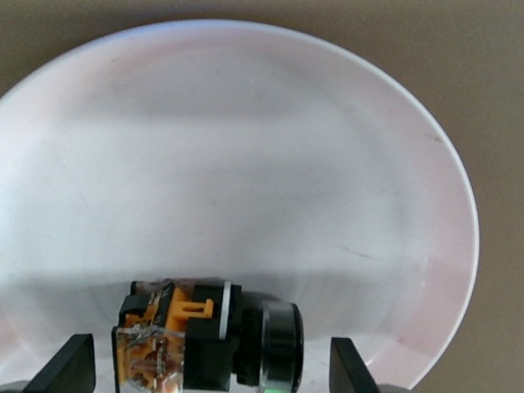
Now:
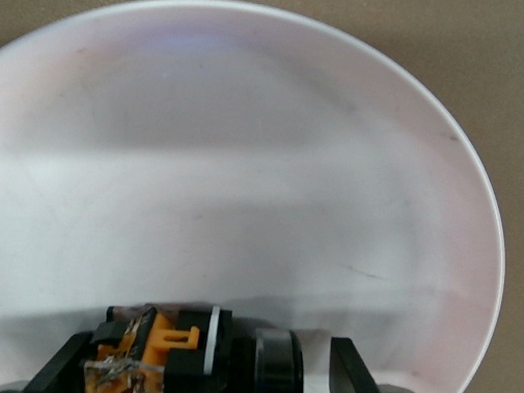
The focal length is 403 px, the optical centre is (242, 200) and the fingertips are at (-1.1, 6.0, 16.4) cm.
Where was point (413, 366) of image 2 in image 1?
[399, 334]
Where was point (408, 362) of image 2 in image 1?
[395, 330]
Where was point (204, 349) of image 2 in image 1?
[219, 318]
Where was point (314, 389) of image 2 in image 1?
[313, 355]
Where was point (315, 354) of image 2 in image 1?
[314, 322]
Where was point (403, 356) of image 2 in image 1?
[391, 325]
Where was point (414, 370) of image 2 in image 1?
[400, 338]
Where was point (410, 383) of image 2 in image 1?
[397, 349]
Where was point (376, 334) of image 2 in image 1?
[368, 307]
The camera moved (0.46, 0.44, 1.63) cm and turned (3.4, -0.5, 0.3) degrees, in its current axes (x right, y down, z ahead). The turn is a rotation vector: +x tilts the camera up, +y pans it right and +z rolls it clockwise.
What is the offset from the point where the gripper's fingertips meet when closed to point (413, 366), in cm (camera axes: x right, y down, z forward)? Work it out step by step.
Match in image 1: (399, 334)
Lens distortion: small
Corrected for the turn = (399, 334) rotated by (-3.4, 0.5, -0.3) degrees = (407, 361)
Disparity in x = 407 - 413 = -6 px, too small to triangulate
Depth ≈ 14.5 cm
Right of the camera = (x - centre x) · depth / focal length = (413 - 242) · 14.5 / 403 = 6.2 cm
Down from the camera = (y - centre y) · depth / focal length = (366 - 200) · 14.5 / 403 = 6.0 cm
Offset = (right, down, depth) - fingertips = (6.2, 6.0, 14.5) - (-1.1, 6.0, 16.4) = (7.3, 0.0, -1.9) cm
Would closing now pinch that exact spot? no
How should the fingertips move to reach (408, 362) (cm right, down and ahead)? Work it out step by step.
Match in image 1: (395, 330)
Lens distortion: small
Corrected for the turn = (395, 330) rotated by (-3.4, 0.5, -0.3) degrees = (403, 357)
Disparity in x = 403 - 408 = -5 px, too small to triangulate
Depth ≈ 14.5 cm
Right of the camera = (x - centre x) · depth / focal length = (408 - 242) · 14.5 / 403 = 6.0 cm
Down from the camera = (y - centre y) · depth / focal length = (362 - 200) · 14.5 / 403 = 5.8 cm
Offset = (right, down, depth) - fingertips = (6.0, 5.8, 14.5) - (-1.1, 6.0, 16.4) = (7.1, -0.2, -1.9) cm
Would closing now pinch that exact spot? no
